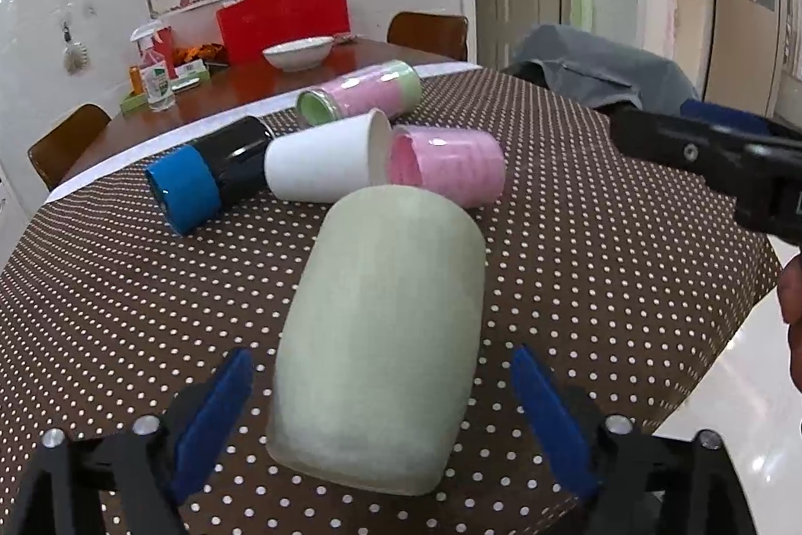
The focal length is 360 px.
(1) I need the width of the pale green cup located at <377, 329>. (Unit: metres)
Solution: about 0.068 m
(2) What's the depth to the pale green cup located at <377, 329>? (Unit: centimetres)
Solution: about 10.9 cm
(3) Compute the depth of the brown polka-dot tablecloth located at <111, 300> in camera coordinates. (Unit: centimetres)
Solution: about 22.8 cm
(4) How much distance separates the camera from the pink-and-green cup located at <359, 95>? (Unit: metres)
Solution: about 0.342 m
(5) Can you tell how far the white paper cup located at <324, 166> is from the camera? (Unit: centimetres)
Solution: about 24.6 cm
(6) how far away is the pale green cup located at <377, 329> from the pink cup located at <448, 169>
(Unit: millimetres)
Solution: about 147 mm
